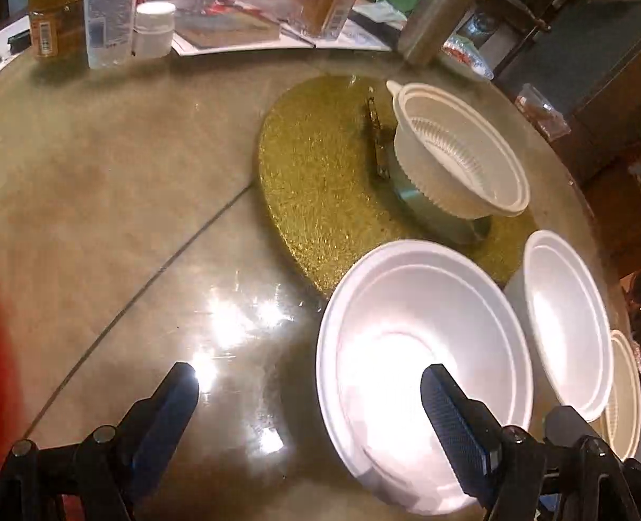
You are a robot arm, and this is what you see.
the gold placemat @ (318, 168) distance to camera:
233 mm
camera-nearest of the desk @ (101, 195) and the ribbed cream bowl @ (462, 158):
the desk
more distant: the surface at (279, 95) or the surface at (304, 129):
the surface at (279, 95)
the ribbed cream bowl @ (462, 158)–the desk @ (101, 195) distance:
317 mm
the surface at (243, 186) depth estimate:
228 mm
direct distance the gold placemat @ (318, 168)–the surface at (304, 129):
42 mm
